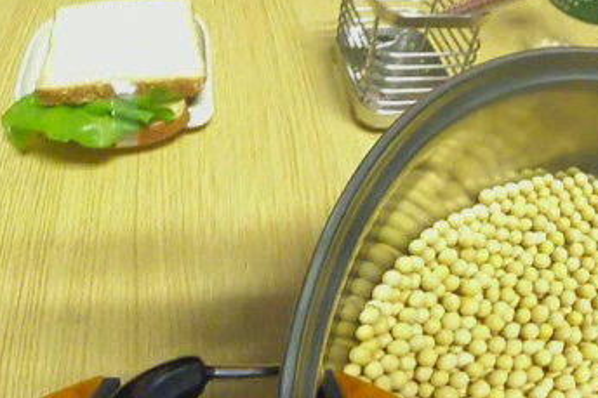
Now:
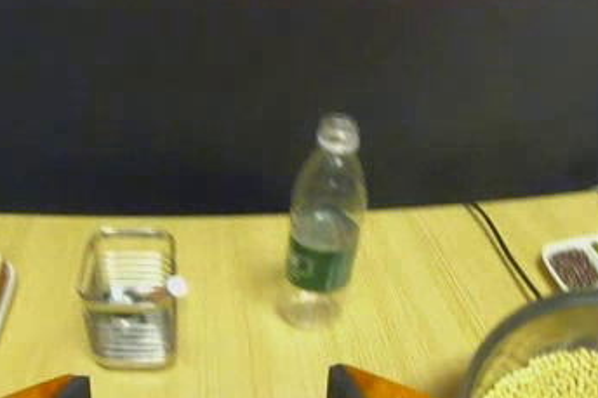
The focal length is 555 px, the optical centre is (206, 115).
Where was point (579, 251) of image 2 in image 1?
out of view
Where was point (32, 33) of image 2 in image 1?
out of view
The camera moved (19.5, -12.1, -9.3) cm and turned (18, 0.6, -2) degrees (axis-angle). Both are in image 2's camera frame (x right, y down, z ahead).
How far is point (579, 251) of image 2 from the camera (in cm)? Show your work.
Same point in image 1: out of view, so can't triangulate
Depth by eye ≈ 47.4 cm
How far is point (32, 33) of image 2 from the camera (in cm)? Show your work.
Same point in image 1: out of view, so can't triangulate
Depth by eye ≈ 63.0 cm
